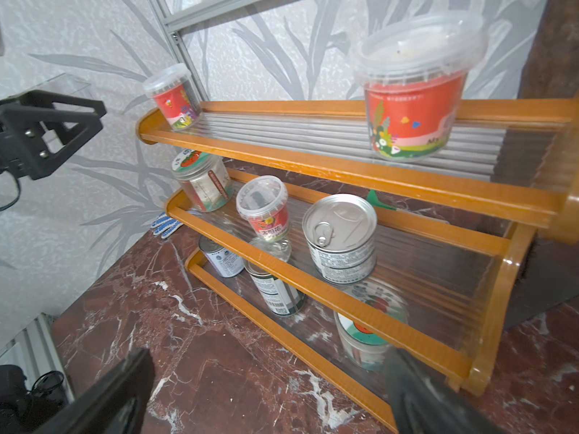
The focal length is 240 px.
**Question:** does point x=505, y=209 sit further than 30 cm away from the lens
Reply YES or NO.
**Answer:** NO

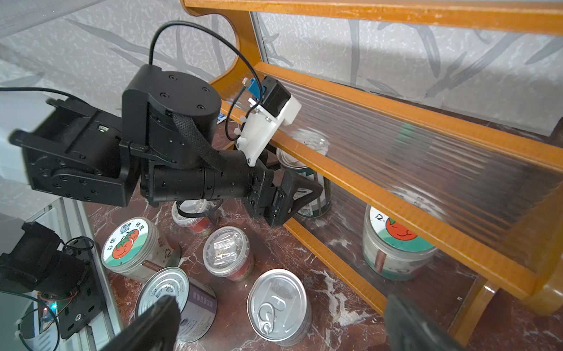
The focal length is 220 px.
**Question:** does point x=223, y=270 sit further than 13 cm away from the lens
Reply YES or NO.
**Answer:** YES

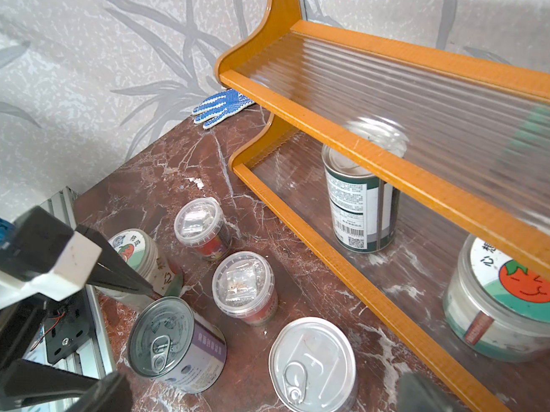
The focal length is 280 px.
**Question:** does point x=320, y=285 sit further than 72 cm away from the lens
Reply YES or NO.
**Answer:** NO

